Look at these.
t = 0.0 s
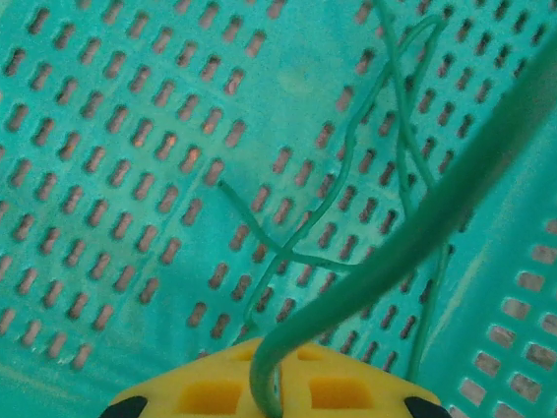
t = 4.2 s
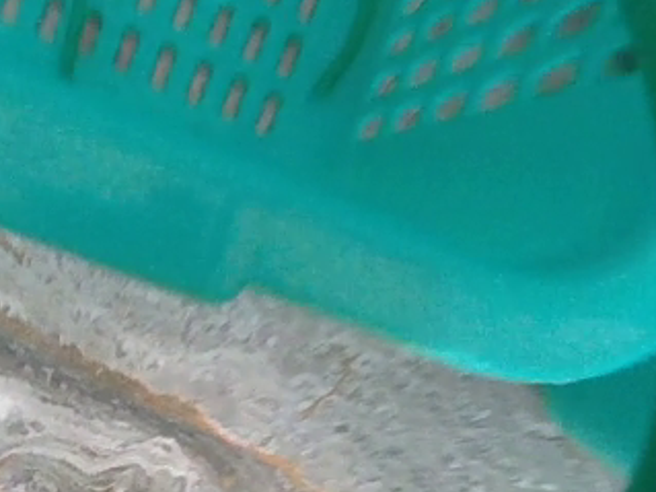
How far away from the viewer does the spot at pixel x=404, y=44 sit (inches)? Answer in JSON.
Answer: {"value_in": 7.7}
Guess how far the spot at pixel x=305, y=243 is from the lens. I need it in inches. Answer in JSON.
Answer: {"value_in": 3.5}
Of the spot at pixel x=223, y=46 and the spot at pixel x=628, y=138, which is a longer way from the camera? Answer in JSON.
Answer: {"value": "spot at pixel x=223, y=46"}
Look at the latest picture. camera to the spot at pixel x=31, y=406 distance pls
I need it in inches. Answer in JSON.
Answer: {"value_in": 6.9}
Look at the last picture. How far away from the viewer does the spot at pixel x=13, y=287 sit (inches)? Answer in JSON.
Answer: {"value_in": 7.0}
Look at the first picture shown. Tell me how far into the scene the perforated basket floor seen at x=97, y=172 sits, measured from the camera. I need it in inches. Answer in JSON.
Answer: {"value_in": 4.9}
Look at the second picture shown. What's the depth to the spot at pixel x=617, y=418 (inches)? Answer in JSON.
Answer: {"value_in": 8.0}
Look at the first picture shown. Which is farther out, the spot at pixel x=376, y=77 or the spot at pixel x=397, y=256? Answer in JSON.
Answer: {"value": "spot at pixel x=376, y=77"}
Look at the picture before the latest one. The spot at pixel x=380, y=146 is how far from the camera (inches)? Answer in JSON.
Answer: {"value_in": 5.5}
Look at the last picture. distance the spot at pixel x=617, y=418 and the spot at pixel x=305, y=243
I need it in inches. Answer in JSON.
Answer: {"value_in": 5.6}
